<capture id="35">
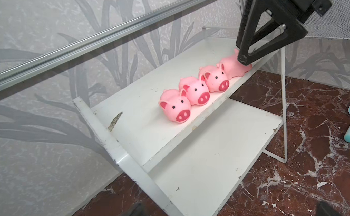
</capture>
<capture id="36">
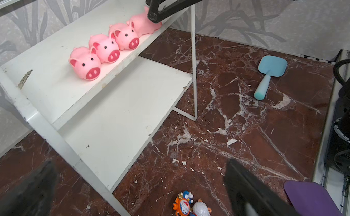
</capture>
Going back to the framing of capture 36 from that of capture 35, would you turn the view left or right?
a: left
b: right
b
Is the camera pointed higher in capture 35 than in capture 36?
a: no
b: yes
b
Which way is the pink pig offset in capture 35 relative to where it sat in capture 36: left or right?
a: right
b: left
a
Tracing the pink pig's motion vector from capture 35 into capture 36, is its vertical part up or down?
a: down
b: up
b
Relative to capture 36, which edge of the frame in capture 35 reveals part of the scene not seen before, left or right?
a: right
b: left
b
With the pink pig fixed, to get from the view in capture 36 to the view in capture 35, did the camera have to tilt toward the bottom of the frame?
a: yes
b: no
b
